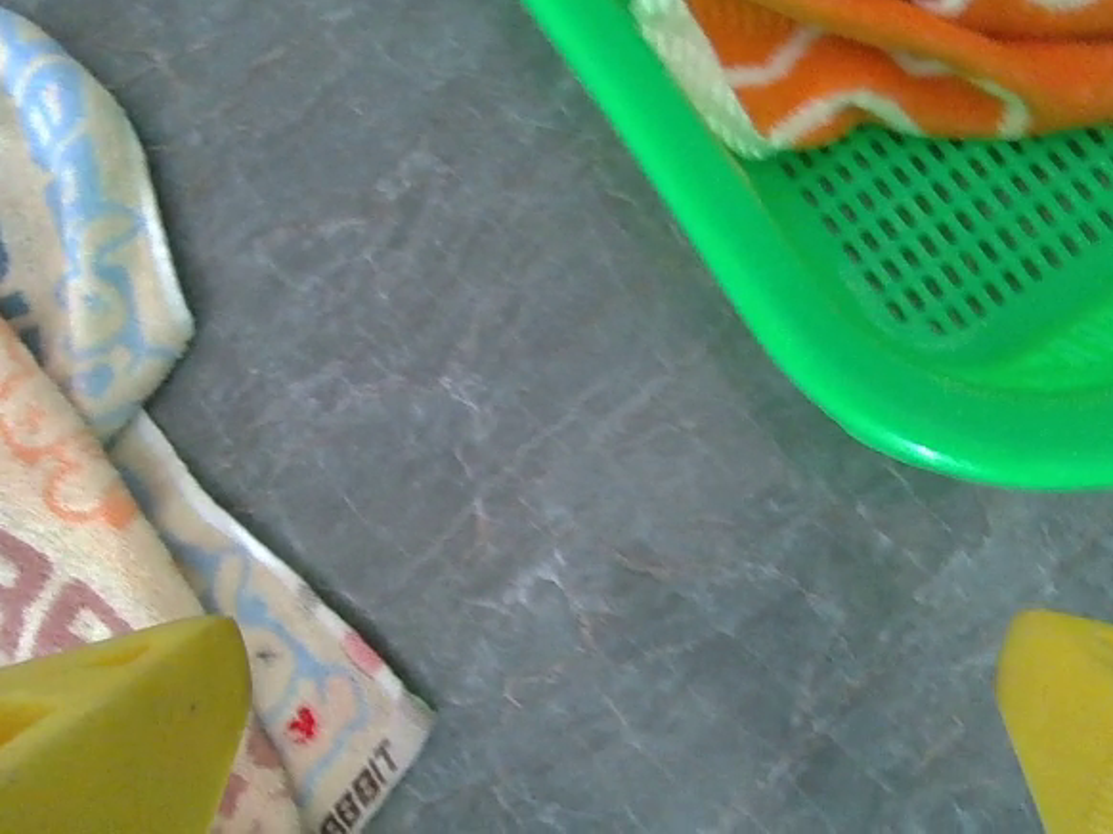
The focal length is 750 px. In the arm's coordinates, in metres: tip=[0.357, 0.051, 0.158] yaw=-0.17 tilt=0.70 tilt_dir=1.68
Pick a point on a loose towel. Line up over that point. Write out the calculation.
Loose towel: at (115, 549)
Going straight down, the gripper lands at: (729, 580)
Gap right in the image: about -0.197 m
Gap up in the image: about 0.009 m
Image right, in the arm's axes = (cos(yaw), sin(yaw)) = (cos(-0.17), sin(-0.17)) = (0.986, -0.169)
Image up, in the arm's axes = (-sin(yaw), cos(yaw)) = (0.169, 0.986)
Move = gap right * image right + gap up * image up = -0.197 * (0.986, -0.169) + 0.009 * (0.169, 0.986) = (-0.193, 0.042) m
New position = tip + move = (0.357, 0.051) + (-0.193, 0.042) = (0.164, 0.093) m
Distance to move = sqrt((-0.193)^2 + 0.042^2) = 0.198 m
Already lined up (within 0.02 m)? 0.198 >= 0.02, so no
